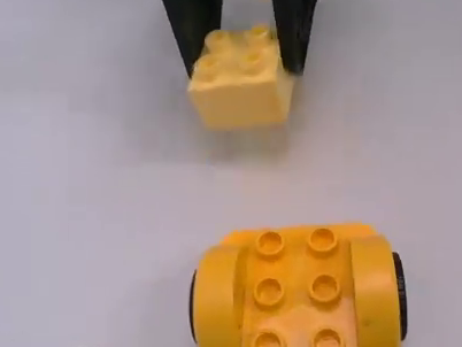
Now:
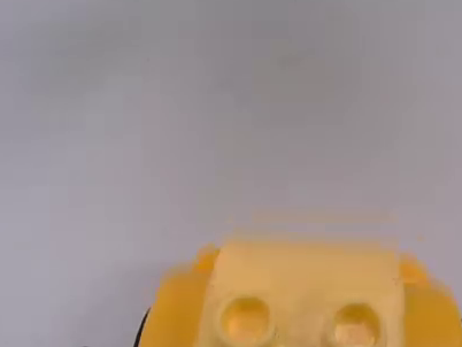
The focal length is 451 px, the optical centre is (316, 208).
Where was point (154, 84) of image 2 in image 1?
[146, 155]
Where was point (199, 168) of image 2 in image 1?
[186, 217]
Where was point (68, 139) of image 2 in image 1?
[86, 208]
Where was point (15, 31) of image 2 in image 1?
[34, 126]
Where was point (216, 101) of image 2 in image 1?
[195, 163]
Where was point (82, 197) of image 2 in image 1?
[102, 250]
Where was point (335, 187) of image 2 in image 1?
[289, 219]
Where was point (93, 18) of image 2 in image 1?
[93, 107]
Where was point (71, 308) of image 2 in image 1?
[105, 332]
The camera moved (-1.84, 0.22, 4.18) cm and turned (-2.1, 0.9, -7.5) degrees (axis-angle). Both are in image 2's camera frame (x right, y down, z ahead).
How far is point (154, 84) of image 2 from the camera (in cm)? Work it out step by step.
Match in image 1: (146, 155)
Lens distortion: small
Corrected for the turn = (146, 155) rotated by (2.1, -0.9, 7.5) degrees = (146, 115)
Shift in y = 115 − 84 = 31 px
Pixels from centre = 115 − 208 = -93 px
Depth = (focal length × move down − pixels from centre × move ahead) / shift = (451 × 0.22 − (-93) × 4.18) / 31 = (99.22 − (-388.74)) / 31 = 487.96 / 31 = 15.7 cm
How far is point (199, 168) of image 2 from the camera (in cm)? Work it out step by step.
Match in image 1: (186, 217)
Lens distortion: small
Corrected for the turn = (186, 217) rotated by (2.1, -0.9, 7.5) degrees = (179, 183)
Shift in x = 179 − 199 = -20 px
Pixels from centre = 179 − 316 = -137 px
Depth = (focal length × move right − pixels from centre × move ahead) / shift = (451 × (-1.84) − (-137) × 4.18) / (-20) = (-829.84 − (-572.66)) / (-20) = -257.18 / (-20) = 12.9 cm
